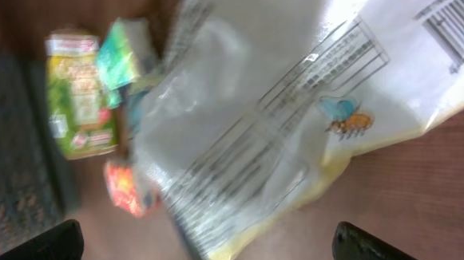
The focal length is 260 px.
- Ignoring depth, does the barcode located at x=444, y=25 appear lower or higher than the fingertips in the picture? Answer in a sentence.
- In the picture, the barcode located at x=444, y=25 appears higher than the fingertips.
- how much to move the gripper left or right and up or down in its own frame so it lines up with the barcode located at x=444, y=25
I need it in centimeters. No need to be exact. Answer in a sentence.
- Go 9 cm to the right and 7 cm up.
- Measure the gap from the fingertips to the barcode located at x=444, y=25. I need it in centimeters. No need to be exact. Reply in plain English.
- Distance from the fingertips to the barcode located at x=444, y=25: 12 cm.
